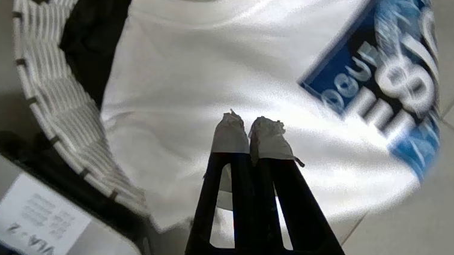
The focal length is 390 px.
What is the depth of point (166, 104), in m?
0.351
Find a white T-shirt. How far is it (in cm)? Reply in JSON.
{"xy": [294, 45], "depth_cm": 33.2}
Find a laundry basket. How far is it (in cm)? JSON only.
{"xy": [62, 104], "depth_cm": 41.0}
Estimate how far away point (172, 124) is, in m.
0.352
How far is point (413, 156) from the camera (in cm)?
29.8
